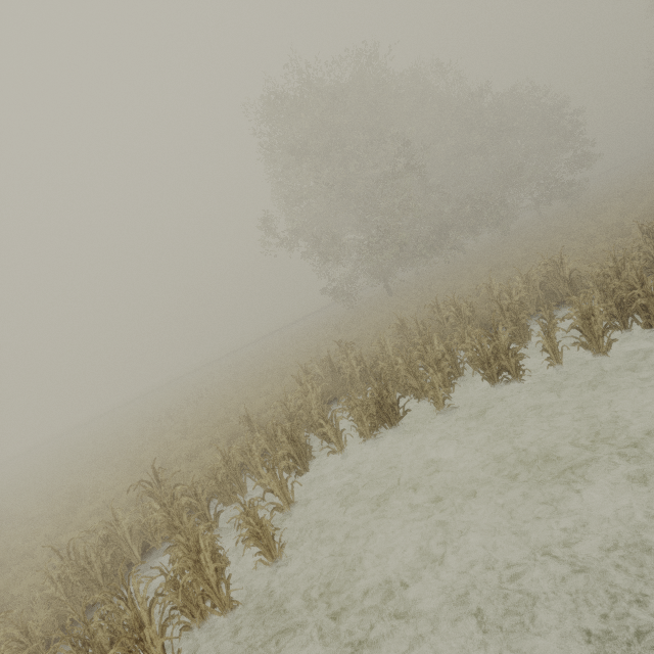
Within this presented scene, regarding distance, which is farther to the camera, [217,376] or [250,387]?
[217,376]

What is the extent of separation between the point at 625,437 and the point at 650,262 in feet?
19.4

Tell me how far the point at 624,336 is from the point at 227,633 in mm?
10713

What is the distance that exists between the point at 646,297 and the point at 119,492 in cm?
1679

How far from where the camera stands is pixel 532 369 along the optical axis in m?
8.94

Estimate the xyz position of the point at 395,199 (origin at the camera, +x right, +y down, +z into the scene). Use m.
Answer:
(4.61, -8.50, 21.84)

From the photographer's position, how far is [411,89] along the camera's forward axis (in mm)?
25578

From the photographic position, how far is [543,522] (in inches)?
202

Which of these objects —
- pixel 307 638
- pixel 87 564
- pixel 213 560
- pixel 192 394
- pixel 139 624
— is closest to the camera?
pixel 139 624

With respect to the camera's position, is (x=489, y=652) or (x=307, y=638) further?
(x=307, y=638)

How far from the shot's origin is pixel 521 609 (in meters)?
4.20

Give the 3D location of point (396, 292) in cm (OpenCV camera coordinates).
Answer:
(574, -281, 2683)

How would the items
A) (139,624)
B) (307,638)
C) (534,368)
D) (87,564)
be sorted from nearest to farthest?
(139,624) → (307,638) → (87,564) → (534,368)

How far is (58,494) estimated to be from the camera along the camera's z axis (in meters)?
14.7

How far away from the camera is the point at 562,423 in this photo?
684 centimetres

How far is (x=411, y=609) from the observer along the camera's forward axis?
4.79 meters

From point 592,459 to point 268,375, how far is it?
15.5m

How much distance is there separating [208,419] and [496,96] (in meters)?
34.0

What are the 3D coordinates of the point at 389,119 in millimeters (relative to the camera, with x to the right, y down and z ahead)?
(4844, -16028, 25203)

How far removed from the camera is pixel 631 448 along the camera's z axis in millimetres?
5660

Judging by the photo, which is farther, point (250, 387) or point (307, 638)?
point (250, 387)

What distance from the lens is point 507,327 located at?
9469 millimetres

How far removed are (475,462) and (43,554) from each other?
42.2ft
